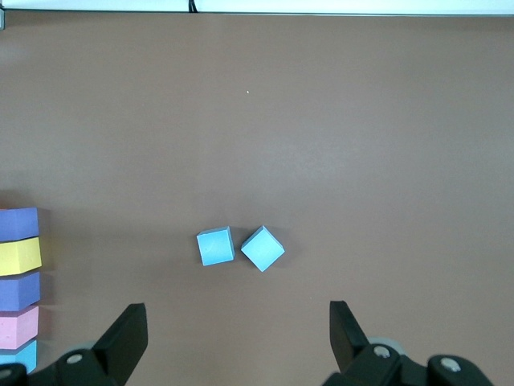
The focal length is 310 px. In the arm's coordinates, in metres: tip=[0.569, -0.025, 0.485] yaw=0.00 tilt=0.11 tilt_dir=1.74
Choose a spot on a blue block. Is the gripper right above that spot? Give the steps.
Blue block: pixel (263, 248)
Spot straight below the gripper: (256, 220)
Error right in the image ≈ 0.014 m
Error up in the image ≈ -0.050 m
Image right, in the arm's axes = (cos(yaw), sin(yaw)) = (cos(0.00), sin(0.00)) = (1.000, 0.000)
Image up, in the arm's axes = (-sin(yaw), cos(yaw)) = (0.000, 1.000)
Move = error right × image right + error up × image up = 0.014 × (1.000, 0.000) + (-0.050) × (0.000, 1.000) = (0.014, -0.050) m
New position = tip + move = (0.569, -0.025) + (0.014, -0.050) = (0.583, -0.075) m
Length of the move = √(0.014² + (-0.050)²) = 0.052 m
Lined up (within 0.02 m)? 0.052 ≥ 0.02, so no
